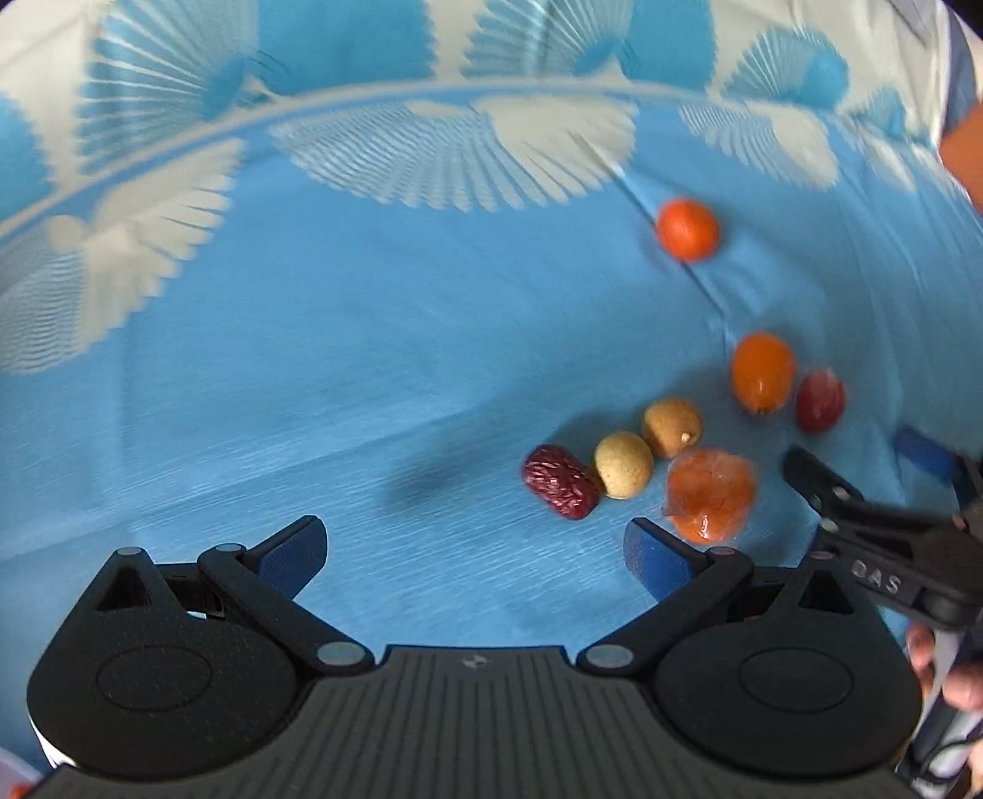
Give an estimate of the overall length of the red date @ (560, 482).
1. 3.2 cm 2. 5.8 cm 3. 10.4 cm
1
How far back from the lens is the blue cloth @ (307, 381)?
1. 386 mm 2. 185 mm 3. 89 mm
2
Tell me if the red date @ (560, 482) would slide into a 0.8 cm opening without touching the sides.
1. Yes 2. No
2
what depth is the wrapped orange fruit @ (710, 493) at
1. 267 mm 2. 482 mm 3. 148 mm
3
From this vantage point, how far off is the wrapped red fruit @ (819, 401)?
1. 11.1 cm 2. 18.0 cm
2
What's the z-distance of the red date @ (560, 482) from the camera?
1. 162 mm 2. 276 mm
1
